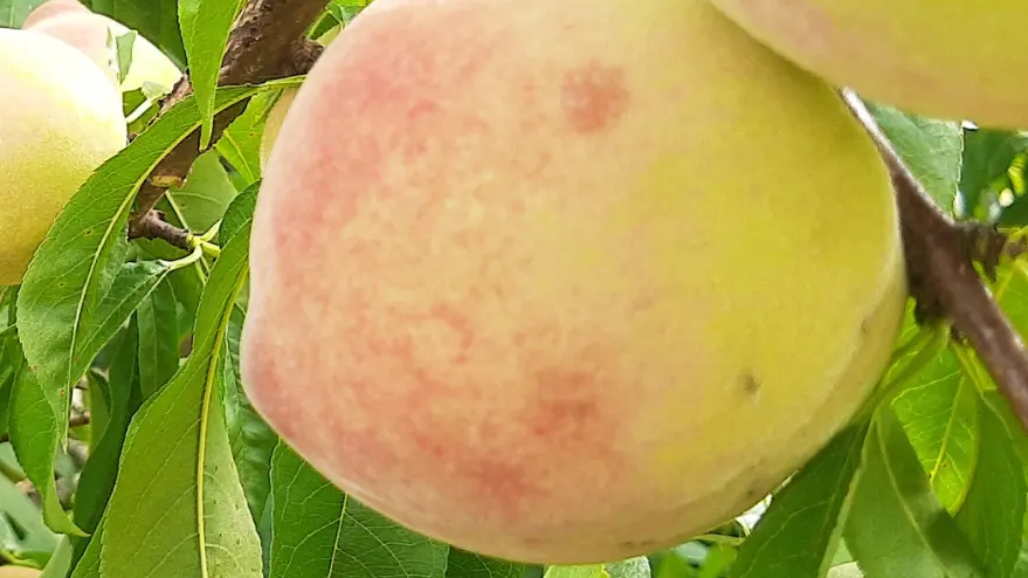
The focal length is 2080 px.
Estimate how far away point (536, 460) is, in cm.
20.9
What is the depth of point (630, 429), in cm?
20.8
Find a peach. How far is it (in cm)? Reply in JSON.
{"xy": [564, 256], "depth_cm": 20.7}
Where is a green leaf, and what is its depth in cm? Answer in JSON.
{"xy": [193, 565], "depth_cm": 31.9}
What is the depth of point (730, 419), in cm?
21.1
